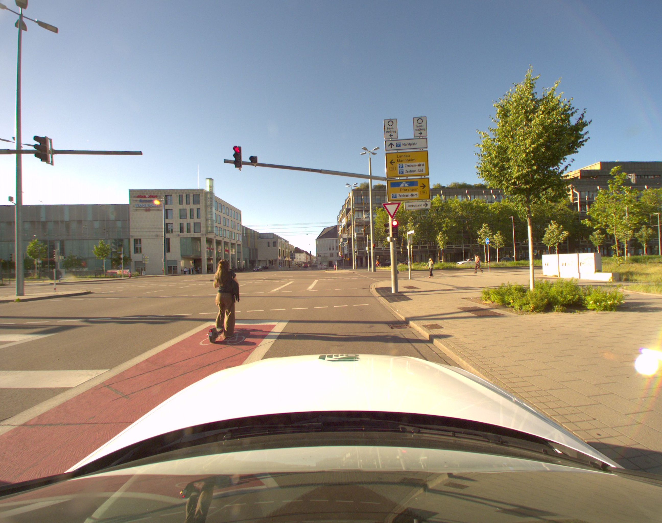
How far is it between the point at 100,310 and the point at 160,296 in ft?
11.9

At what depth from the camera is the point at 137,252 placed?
199 ft

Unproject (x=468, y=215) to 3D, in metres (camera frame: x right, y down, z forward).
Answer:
(31.85, -10.46, 59.31)

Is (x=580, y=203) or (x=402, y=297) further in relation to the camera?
(x=580, y=203)

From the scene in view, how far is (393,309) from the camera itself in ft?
25.2

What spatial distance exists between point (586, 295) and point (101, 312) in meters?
13.8

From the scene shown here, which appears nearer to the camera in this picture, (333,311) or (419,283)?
(333,311)

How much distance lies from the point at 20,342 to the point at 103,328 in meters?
1.22

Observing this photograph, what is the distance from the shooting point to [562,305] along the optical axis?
6.43 meters

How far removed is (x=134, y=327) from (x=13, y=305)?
837 centimetres

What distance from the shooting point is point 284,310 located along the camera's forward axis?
25.1 ft

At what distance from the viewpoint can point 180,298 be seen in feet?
36.0

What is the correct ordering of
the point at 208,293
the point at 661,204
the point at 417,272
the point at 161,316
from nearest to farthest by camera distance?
the point at 161,316 < the point at 208,293 < the point at 417,272 < the point at 661,204

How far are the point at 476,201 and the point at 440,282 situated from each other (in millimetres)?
51501

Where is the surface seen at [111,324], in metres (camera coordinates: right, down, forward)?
(-5.70, 1.61, 6.29)

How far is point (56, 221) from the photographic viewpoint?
59.0 m

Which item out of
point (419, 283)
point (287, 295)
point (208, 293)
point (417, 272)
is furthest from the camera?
point (417, 272)

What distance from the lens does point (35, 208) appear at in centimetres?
5862

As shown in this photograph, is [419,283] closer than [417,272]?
Yes

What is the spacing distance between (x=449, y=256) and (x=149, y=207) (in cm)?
8052

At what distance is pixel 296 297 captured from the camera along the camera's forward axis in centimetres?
1051

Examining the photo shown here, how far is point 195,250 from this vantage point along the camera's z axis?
209 feet

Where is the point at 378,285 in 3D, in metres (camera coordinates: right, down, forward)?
(2.49, 1.48, 14.34)
